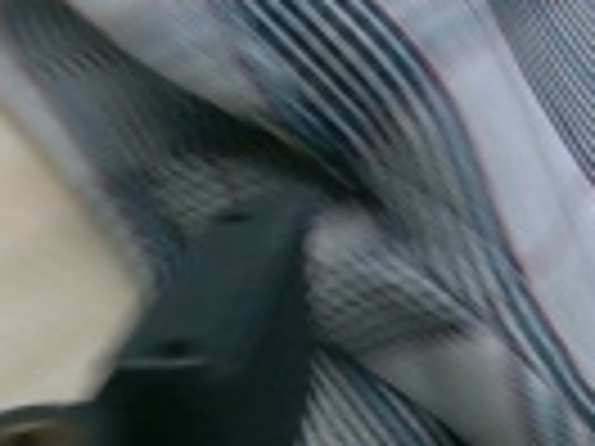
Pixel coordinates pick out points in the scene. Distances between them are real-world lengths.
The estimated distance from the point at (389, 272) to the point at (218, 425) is 0.070 m.
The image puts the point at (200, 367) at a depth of 0.072 m.
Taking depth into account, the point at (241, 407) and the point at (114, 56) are 0.104 m apart.
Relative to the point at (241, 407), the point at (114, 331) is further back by 0.077 m.
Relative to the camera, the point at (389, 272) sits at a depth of 0.139 m.
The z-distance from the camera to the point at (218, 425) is 0.072 m.
